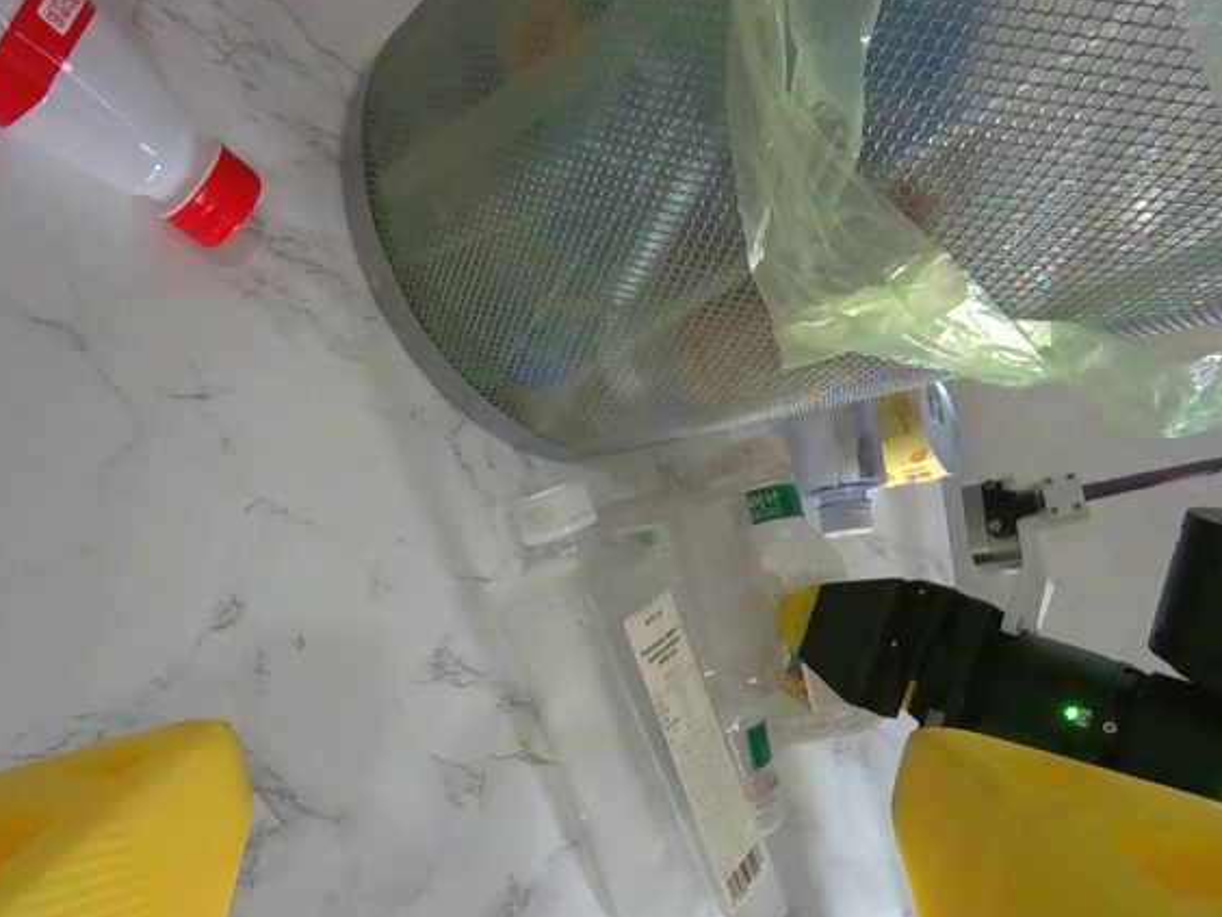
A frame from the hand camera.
The camera's distance to the white label located at (692, 714) comes out to 33.4 cm.
Judging from the image, the white label located at (692, 714) is about 12.4 cm long.
Along the camera's viewing axis, the long bottle located at (664, 768) is 32.2 cm out.
